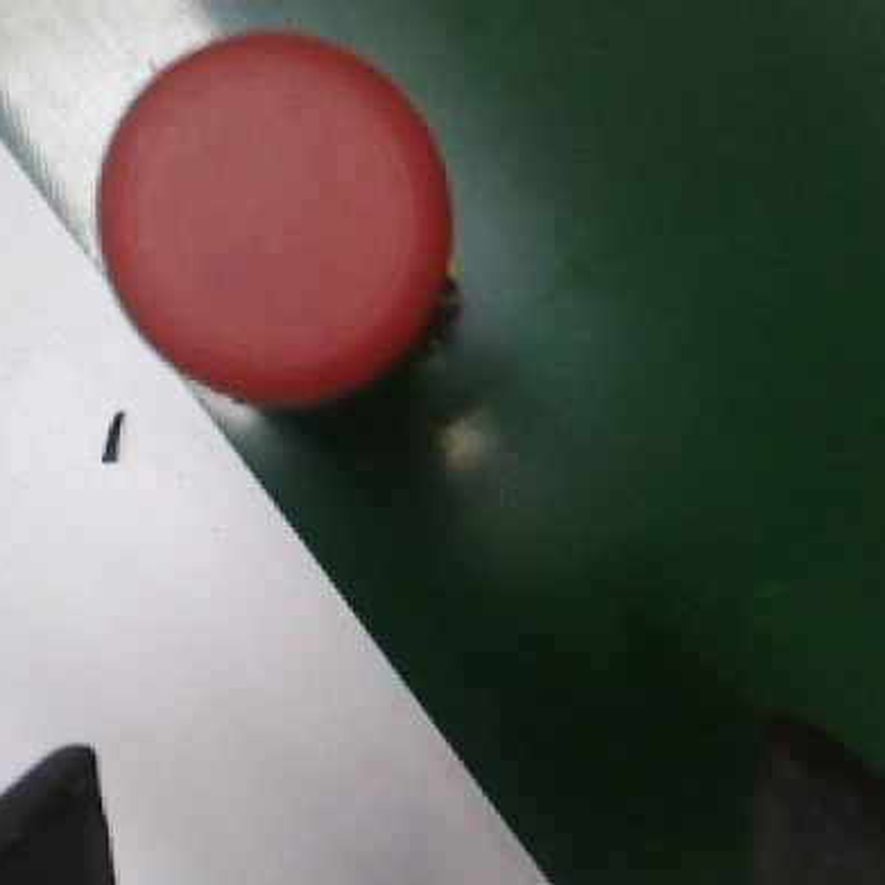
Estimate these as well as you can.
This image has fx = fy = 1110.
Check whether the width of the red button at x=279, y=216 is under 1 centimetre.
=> No
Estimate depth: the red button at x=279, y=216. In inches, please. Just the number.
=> 3.3
